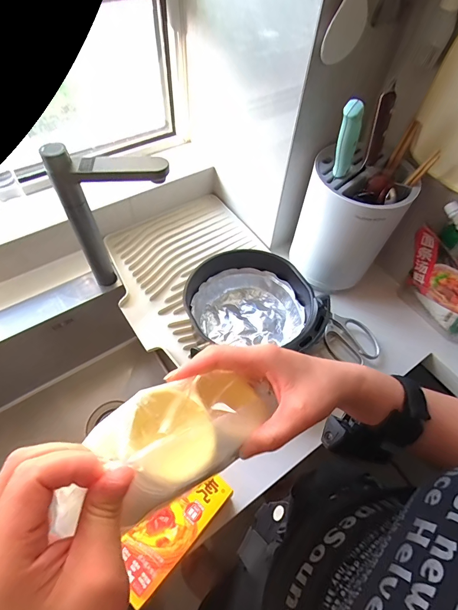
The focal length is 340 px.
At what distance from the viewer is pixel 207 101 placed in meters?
0.713

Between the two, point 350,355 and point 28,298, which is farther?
point 28,298

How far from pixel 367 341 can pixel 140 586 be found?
1.718 ft

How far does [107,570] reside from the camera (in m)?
0.159

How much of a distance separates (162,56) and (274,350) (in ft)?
2.324

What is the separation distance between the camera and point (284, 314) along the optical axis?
0.640 meters

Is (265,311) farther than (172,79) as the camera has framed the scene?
No

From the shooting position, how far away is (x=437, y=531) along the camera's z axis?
0.639 ft

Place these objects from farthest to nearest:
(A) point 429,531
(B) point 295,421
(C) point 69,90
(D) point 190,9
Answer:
(C) point 69,90 → (D) point 190,9 → (B) point 295,421 → (A) point 429,531

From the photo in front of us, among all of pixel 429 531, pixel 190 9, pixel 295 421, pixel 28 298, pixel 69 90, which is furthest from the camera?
pixel 69 90

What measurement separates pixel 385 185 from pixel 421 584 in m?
0.536

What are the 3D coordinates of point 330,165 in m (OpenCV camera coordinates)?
(0.166, -0.229, 0.553)

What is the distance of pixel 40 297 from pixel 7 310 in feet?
0.217

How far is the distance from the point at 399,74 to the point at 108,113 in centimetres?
66.6

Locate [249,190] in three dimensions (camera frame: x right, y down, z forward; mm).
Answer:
(45, -253, 747)

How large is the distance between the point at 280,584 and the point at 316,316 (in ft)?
1.127

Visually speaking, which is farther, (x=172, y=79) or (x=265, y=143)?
(x=172, y=79)

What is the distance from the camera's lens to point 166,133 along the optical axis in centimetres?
81.1

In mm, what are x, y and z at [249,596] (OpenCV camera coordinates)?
(22, 301, 348)

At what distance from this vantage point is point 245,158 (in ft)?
2.345

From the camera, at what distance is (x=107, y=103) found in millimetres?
838

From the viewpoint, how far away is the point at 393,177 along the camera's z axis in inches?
21.80

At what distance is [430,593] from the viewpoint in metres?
0.171
